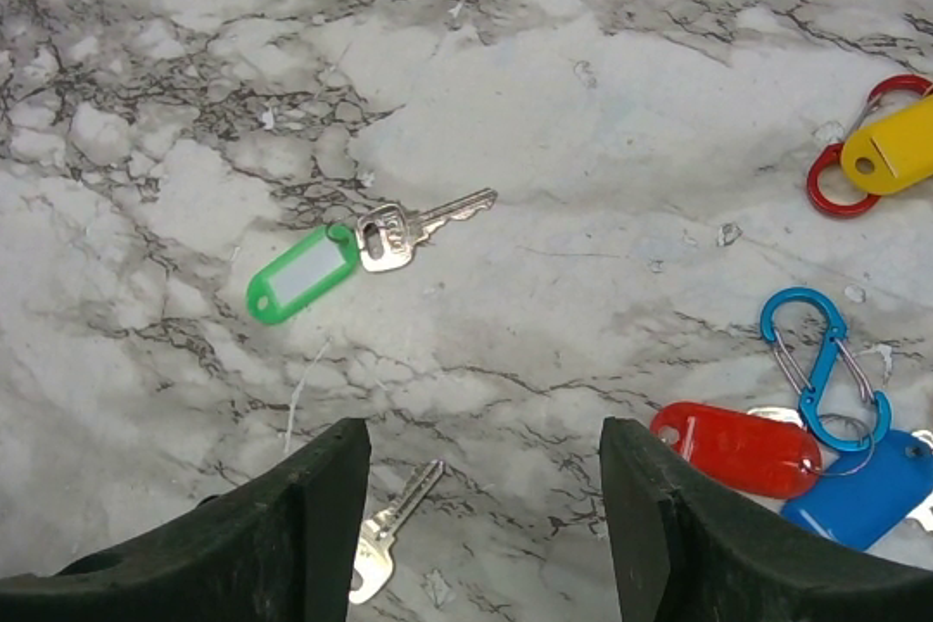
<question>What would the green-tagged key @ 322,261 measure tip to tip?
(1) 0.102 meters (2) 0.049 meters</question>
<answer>(2) 0.049 meters</answer>
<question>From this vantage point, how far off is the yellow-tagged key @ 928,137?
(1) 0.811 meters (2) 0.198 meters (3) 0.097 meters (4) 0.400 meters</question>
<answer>(2) 0.198 meters</answer>
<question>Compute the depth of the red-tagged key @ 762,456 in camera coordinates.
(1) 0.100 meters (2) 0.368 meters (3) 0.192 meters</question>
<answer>(3) 0.192 meters</answer>
